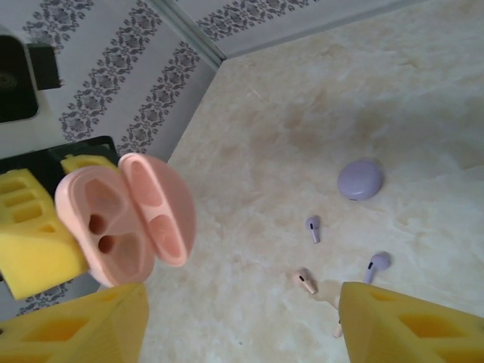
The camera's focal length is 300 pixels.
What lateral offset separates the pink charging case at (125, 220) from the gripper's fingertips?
45 mm to the left
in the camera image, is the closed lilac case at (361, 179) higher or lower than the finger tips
higher
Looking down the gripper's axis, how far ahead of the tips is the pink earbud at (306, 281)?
approx. 183 mm
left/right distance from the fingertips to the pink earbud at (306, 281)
72 mm to the right
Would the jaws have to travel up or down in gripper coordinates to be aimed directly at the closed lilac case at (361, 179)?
down
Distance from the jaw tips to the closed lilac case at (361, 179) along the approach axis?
approx. 234 mm
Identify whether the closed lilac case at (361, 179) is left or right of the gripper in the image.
right
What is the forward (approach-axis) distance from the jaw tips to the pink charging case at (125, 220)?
approx. 27 mm
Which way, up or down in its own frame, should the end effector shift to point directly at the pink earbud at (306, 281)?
down
